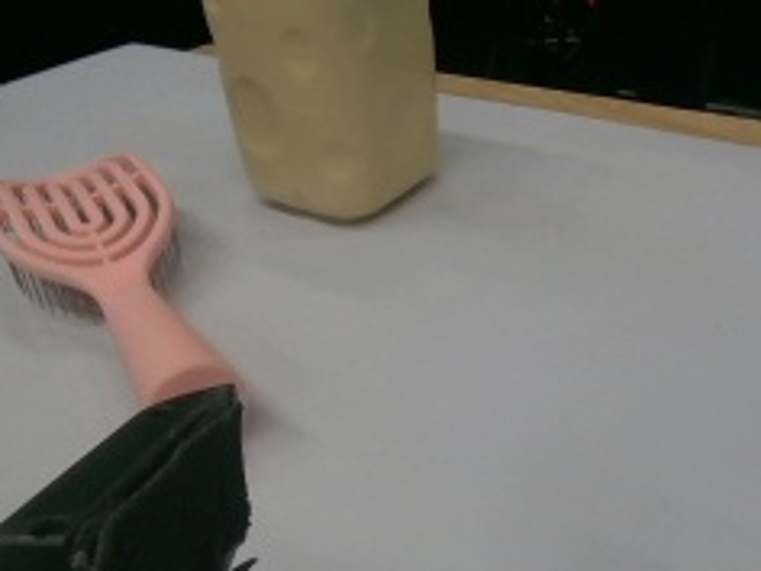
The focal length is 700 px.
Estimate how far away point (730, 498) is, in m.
0.207
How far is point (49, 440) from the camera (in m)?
0.238
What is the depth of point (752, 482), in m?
0.210
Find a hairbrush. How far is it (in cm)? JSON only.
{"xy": [82, 224], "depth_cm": 29.6}
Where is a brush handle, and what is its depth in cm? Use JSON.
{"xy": [175, 366], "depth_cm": 21.2}
